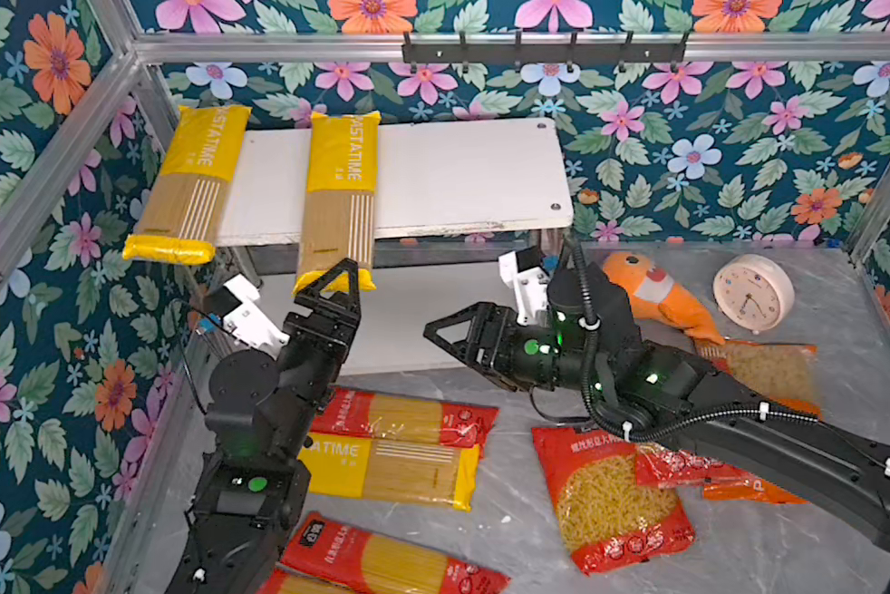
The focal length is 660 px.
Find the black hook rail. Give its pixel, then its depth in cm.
(464, 54), 93.5 cm
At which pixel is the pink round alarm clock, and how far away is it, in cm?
(752, 292), 106.5 cm
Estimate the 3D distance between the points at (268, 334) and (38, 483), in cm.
42.1
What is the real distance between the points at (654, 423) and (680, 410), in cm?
2.9
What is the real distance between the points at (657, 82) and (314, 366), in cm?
68.5
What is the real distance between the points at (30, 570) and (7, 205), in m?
0.432
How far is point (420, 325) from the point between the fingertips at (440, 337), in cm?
3.7
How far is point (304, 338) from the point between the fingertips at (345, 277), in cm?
10.3
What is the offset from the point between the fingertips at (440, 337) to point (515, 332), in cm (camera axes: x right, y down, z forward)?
8.1, -0.8, -6.4
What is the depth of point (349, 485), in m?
0.942
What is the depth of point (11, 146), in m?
0.758
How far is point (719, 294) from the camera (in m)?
1.117
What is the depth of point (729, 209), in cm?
120.9
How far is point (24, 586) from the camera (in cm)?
78.8
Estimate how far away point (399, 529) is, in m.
0.912
